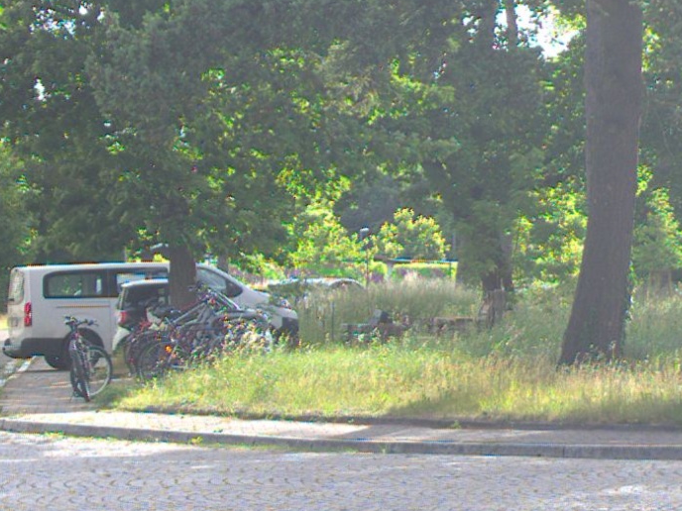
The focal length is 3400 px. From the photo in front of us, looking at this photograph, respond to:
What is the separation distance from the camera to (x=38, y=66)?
164ft

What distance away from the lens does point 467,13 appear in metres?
34.9

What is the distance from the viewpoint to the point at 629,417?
31354 millimetres

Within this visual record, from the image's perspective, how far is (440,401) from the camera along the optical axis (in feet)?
110

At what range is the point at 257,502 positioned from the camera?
22.1m

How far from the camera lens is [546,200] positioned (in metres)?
70.3

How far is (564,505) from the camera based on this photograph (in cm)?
2176
